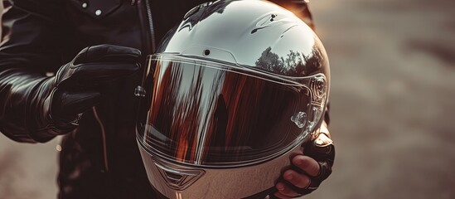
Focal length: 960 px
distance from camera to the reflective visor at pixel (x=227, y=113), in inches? Approx. 51.4 inches.
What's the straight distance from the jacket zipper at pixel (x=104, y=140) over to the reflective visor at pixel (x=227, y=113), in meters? Approx. 0.266 meters.
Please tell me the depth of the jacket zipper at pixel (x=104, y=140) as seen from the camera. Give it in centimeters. Approx. 148.4 centimeters.
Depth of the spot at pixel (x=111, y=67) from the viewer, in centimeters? Approx. 126.5 centimeters.
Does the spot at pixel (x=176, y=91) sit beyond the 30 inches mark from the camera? Yep.
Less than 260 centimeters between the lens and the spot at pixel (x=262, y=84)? Yep.
